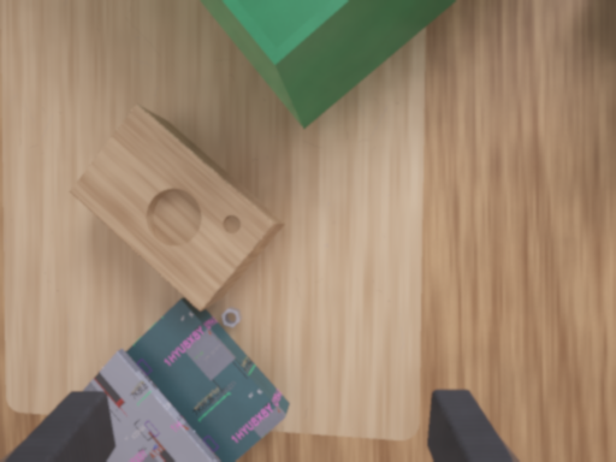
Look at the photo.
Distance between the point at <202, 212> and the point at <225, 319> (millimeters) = 67
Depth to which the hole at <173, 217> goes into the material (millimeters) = 7
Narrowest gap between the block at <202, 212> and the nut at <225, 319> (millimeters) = 7
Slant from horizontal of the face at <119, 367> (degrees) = 16
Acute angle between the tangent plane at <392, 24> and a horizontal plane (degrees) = 90
